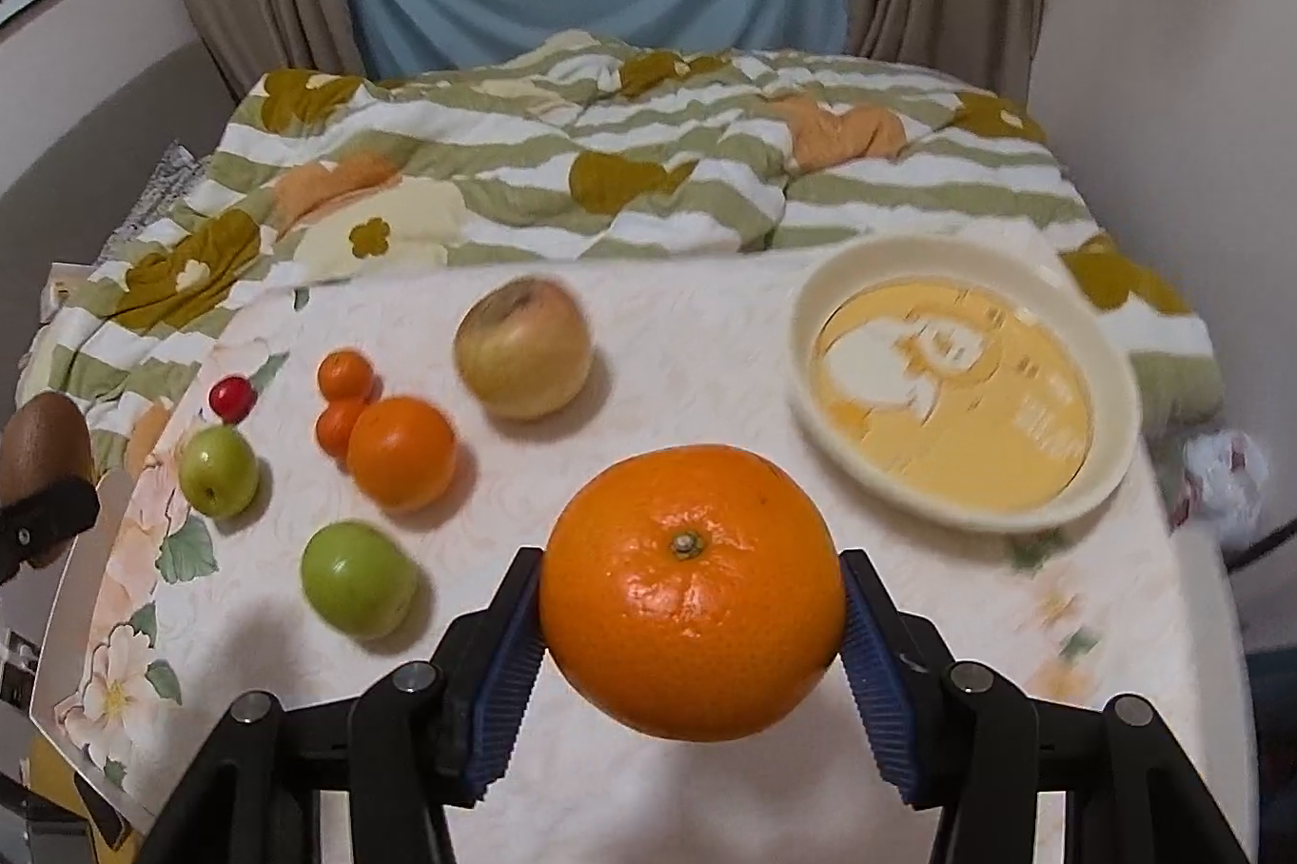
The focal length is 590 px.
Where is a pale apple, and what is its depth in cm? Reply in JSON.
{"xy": [523, 349], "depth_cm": 25.9}
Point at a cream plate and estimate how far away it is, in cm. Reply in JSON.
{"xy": [1107, 376], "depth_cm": 26.5}
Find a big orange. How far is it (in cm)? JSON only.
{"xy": [693, 592], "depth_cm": 9.1}
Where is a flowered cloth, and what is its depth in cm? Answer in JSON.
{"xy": [707, 357], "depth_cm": 32.1}
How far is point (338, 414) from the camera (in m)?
0.273
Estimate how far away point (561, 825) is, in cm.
18.1
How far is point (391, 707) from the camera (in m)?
0.063
